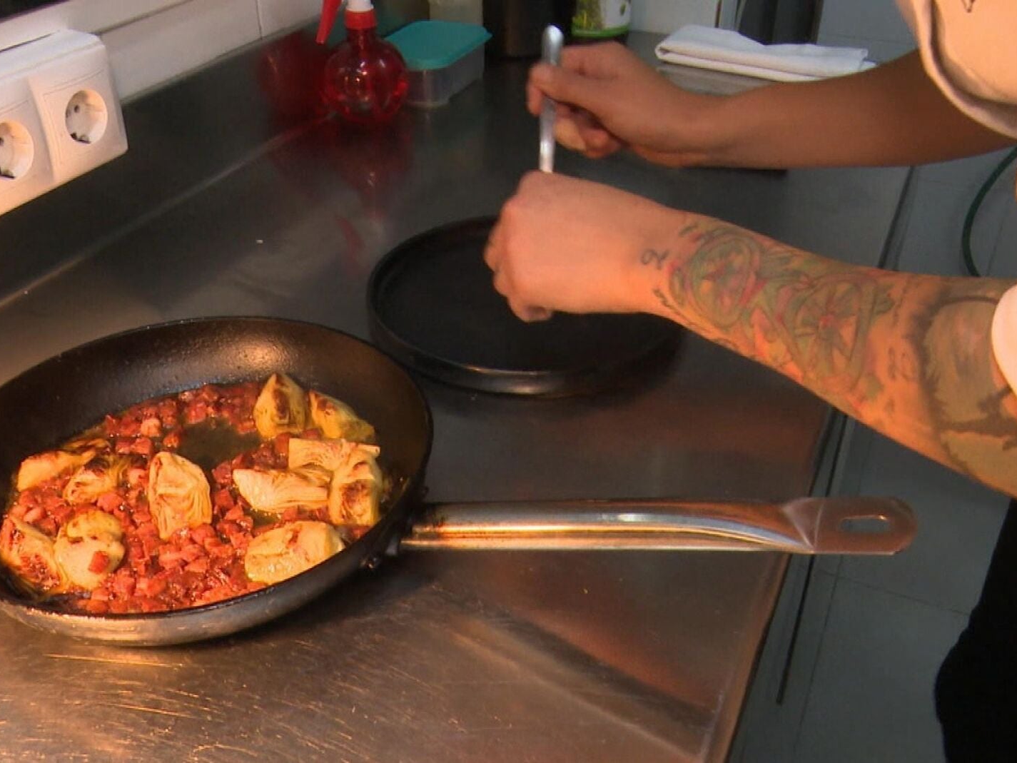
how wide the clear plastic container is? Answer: The clear plastic container is roughly 0.3 ft across.
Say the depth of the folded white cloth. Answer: Along the camera's viewing axis, the folded white cloth is 4.9 ft out.
